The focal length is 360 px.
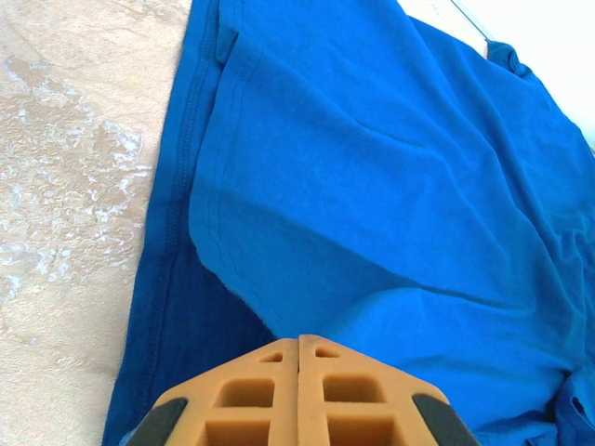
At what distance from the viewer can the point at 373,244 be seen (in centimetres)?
28.3

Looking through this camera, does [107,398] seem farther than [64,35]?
No

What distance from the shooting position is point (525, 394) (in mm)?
346

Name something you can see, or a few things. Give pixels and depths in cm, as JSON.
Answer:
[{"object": "t-shirt", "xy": [390, 186], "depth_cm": 30.3}]

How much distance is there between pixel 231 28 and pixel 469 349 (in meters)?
0.327

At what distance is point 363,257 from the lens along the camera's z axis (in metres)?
0.275

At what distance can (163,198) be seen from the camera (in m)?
0.207

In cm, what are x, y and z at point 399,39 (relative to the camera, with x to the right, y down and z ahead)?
(9.9, -17.0, 33.7)

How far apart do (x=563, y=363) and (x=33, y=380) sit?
469 mm

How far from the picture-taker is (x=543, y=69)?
23.03 inches

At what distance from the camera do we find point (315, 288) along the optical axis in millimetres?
250

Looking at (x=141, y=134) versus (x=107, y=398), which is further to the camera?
(x=141, y=134)

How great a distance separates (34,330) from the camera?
166mm

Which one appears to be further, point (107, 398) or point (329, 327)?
point (329, 327)

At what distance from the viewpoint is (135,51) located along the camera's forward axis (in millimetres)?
215

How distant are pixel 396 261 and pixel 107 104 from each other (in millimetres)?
231

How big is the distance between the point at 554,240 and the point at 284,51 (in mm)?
379

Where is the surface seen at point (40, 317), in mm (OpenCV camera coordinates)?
(-118, 45, 168)
